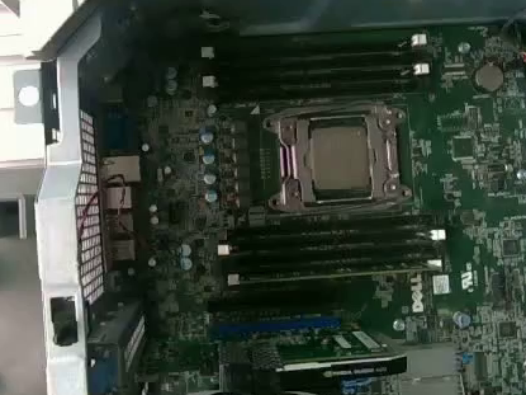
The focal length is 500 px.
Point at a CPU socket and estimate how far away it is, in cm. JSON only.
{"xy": [339, 150], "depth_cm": 35.3}
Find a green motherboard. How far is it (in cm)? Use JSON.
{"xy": [350, 290], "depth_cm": 35.7}
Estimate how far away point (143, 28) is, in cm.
32.8
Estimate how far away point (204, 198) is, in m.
0.36
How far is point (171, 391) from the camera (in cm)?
34.9
